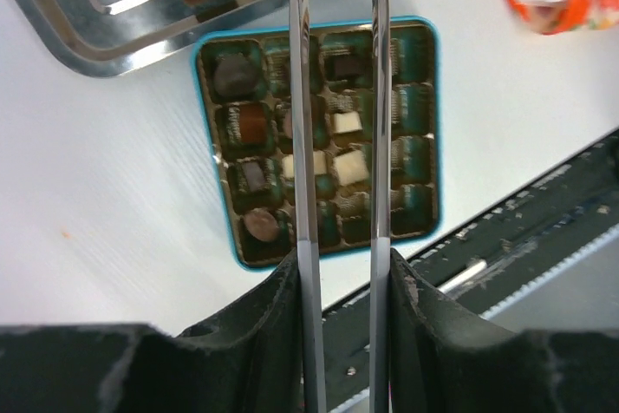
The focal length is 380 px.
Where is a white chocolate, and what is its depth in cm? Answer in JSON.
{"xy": [350, 166], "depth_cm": 33.2}
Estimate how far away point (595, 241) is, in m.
0.46
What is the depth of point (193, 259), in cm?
35.2
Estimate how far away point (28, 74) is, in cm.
27.7
